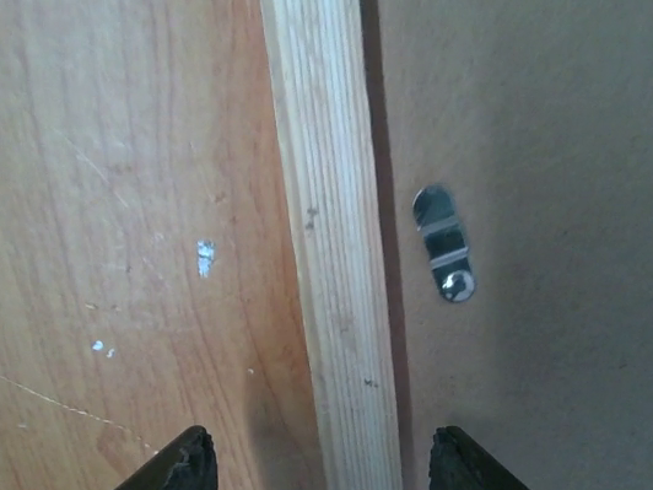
Report the depth value at the metal clip.
[A] 9 inches [B] 13 inches [C] 6 inches [D] 4 inches
=> [D]
The metal clip, length end to end? A rough figure will do.
=> 1 inch
